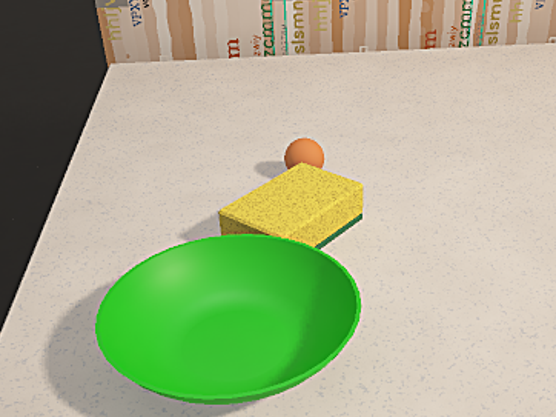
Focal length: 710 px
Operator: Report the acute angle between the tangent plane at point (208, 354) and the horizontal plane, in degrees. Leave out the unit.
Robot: 0
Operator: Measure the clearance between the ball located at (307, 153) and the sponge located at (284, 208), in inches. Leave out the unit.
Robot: 0.8
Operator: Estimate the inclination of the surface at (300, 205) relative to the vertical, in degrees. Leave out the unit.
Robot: 90
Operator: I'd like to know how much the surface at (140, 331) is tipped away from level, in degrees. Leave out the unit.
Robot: 38
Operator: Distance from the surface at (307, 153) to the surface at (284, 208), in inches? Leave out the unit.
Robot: 4.4
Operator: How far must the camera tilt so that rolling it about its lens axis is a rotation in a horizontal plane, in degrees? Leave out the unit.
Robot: 60
